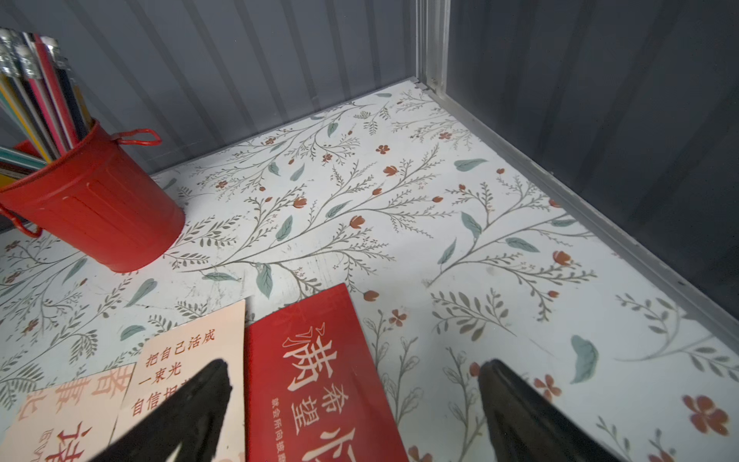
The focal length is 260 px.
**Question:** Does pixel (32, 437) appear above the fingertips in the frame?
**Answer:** no

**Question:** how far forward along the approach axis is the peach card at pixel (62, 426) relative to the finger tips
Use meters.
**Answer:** 0.043 m

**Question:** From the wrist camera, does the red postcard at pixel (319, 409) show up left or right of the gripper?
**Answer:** left

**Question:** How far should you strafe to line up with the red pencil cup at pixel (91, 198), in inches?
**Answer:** 9.0 in to the left

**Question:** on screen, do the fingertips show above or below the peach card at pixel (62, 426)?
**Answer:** above

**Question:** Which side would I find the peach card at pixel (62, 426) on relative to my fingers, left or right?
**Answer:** left

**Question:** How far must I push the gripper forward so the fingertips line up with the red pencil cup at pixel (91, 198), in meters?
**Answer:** 0.143 m

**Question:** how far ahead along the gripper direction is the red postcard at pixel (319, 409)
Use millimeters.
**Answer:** 34 mm

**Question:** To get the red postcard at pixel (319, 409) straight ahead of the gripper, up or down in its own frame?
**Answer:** down

